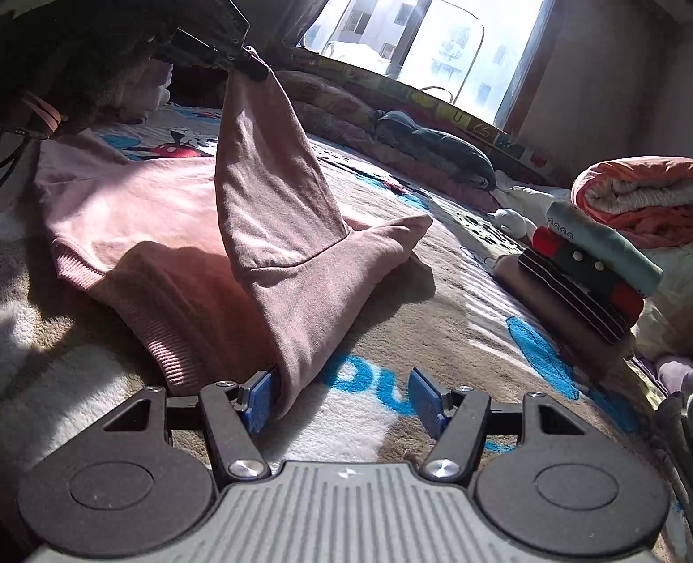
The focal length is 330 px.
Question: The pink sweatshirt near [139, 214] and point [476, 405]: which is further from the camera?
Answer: the pink sweatshirt near [139, 214]

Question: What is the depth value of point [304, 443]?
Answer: 13.1 cm

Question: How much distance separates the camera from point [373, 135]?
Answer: 129.8 cm

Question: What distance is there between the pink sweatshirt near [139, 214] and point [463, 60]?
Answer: 191.6 cm

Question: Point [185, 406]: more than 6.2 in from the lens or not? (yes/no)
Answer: no

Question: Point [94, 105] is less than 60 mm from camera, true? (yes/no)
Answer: no

